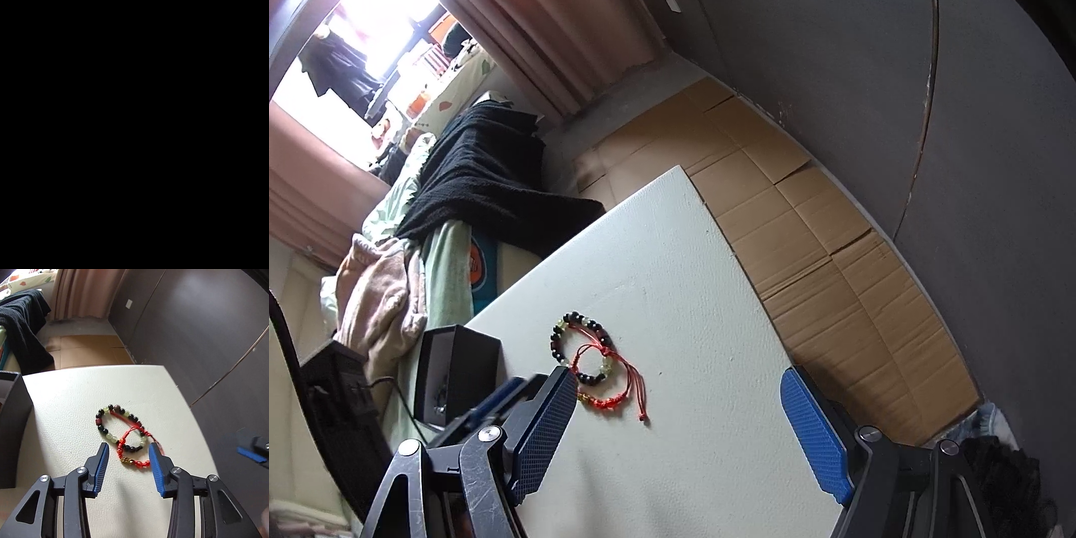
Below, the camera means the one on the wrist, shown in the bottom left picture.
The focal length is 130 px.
Estimate how far from the lens the dark wall seen at (199,331) is.
A. 479mm B. 50mm C. 106mm D. 225mm
A
Estimate how far from the lens the point at (49,383) is.
A. 991mm B. 537mm C. 158mm D. 291mm
C
Estimate how far from the lens the white table seen at (77,397) is.
A. 164mm B. 55mm C. 79mm D. 114mm
A
